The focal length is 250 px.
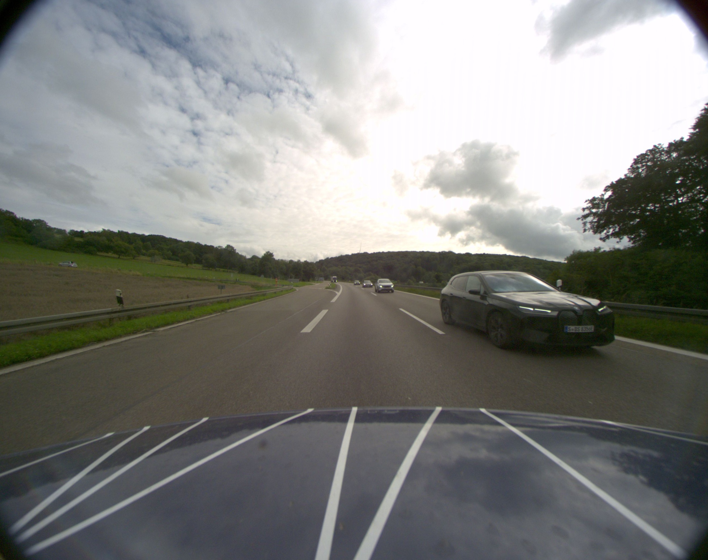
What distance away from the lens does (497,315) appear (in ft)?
22.6

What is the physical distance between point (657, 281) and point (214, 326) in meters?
51.8

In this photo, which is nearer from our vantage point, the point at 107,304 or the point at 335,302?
the point at 335,302

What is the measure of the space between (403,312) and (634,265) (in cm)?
4736

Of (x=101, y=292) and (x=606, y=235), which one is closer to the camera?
(x=101, y=292)

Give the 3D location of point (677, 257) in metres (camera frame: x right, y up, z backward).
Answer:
(42.03, 3.33, -32.43)

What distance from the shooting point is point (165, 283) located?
1738 inches

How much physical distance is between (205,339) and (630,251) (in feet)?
184

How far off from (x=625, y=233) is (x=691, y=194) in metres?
9.46

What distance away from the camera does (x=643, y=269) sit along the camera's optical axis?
115 ft

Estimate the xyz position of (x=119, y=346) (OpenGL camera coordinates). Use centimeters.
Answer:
(-645, -172, -679)

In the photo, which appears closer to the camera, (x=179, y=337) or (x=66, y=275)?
(x=179, y=337)

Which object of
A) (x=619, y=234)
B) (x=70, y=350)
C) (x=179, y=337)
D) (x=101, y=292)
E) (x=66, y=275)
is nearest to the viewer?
(x=70, y=350)

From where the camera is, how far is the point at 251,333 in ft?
26.9

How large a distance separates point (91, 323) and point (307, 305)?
10699 mm

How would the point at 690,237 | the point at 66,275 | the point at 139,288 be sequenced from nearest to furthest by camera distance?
the point at 139,288, the point at 66,275, the point at 690,237

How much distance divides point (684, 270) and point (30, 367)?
176 ft

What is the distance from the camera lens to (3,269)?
36829mm

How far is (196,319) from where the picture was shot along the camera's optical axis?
10.9 metres

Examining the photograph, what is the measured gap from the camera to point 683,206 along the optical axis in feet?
126

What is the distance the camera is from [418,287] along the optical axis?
2702cm

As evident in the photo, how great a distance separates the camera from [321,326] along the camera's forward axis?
9.21 meters

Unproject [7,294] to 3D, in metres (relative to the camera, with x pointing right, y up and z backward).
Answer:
(-30.52, -0.99, -21.84)
